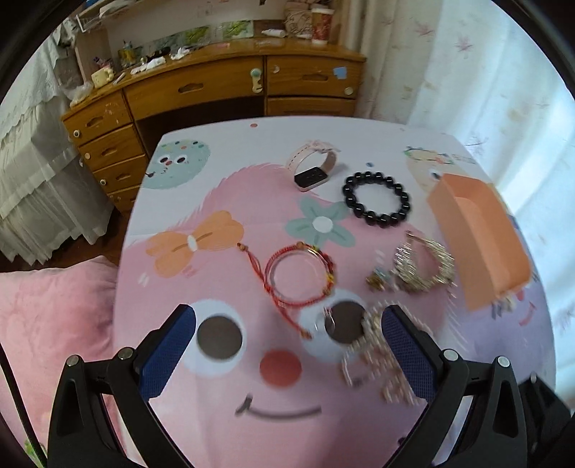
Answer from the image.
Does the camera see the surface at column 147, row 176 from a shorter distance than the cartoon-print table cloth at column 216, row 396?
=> No
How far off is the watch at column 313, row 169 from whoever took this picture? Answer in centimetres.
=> Close to 26.7 cm.
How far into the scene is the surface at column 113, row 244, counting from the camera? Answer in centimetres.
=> Looks like 90.6 cm.
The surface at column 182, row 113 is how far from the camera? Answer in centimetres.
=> Close to 62.5 cm.
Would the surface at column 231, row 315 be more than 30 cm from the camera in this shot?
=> No
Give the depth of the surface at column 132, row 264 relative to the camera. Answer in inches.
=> About 8.0 in from the camera.
